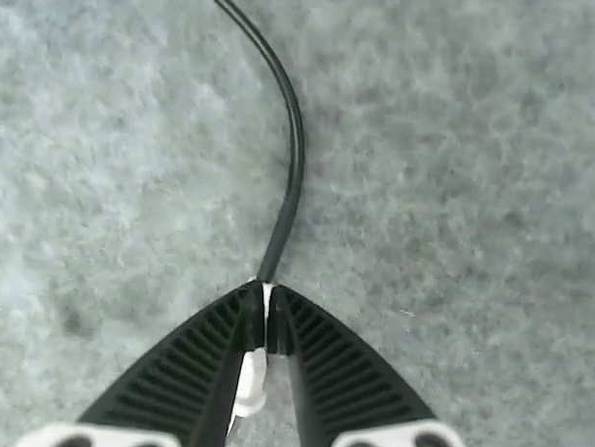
1. I want to know how far the spot at 331,221 is from the camera.
The camera is separated from the spot at 331,221 by 0.14 m.
2. Which is closest to the camera between the spot at 505,26 and the spot at 53,370?
Comparing the spot at 505,26 with the spot at 53,370, the nearer to the camera is the spot at 505,26.
3. What distance is the spot at 578,37 from the camera at?
The spot at 578,37 lies at roughly 0.12 m from the camera.
4. Can you estimate how far the spot at 505,26 is from the spot at 157,308?
Going straight from the spot at 157,308 to the spot at 505,26 covers 0.14 m.
5. How far does the camera sit from the spot at 20,290?
The picture puts the spot at 20,290 at a depth of 0.15 m.
6. what is distance between the spot at 53,370 and the spot at 328,303
In the real scene, the spot at 53,370 and the spot at 328,303 are separated by 0.10 m, point to point.
